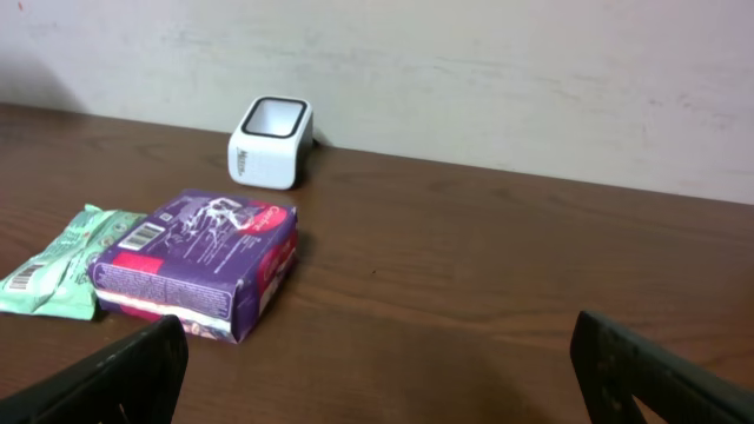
In the picture, would the pale green packet be moved right or left to get to the white barcode scanner?
Right
With the purple pack held fixed, is a leftward move what the gripper needs to line up with it?
Yep
depth check: moving the white barcode scanner to the purple pack, does it go closer to the camera or farther from it?
Closer
Does a forward move of 370 mm take the gripper's fingertips past the pale green packet?
Yep
